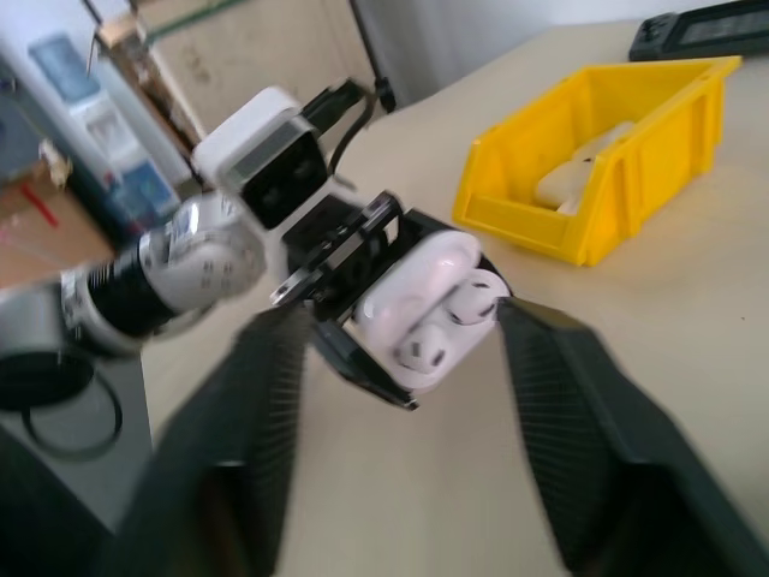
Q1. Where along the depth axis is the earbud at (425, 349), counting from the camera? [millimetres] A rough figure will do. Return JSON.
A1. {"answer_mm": 178}

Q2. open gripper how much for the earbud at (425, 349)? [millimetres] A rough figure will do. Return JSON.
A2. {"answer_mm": 19}

